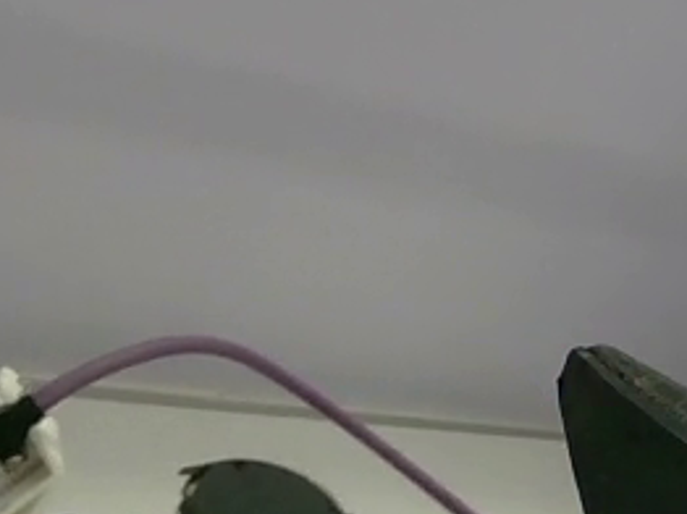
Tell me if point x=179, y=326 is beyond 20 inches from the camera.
Yes.
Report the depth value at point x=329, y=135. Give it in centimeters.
~83.2 centimeters.
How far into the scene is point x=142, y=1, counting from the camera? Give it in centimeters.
~72.3 centimeters.
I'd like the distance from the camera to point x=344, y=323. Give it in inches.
~36.9 inches.
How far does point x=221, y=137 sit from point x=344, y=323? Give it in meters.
~0.228 meters.
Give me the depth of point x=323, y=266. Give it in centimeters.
~89.8 centimeters.
